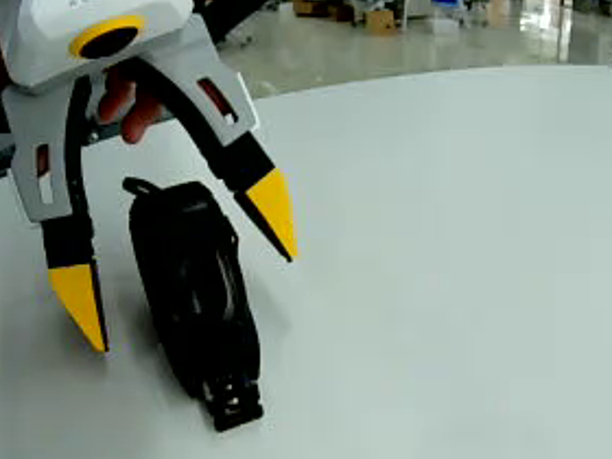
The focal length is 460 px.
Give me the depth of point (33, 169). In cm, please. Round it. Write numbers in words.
Eighteen centimetres
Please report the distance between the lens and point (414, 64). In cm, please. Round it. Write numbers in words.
Three hundred twenty-seven centimetres
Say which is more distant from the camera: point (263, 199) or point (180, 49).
Point (263, 199)
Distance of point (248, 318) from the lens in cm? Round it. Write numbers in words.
Twenty-one centimetres
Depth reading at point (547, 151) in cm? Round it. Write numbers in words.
Forty-three centimetres
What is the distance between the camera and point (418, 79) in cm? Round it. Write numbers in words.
Sixty-four centimetres
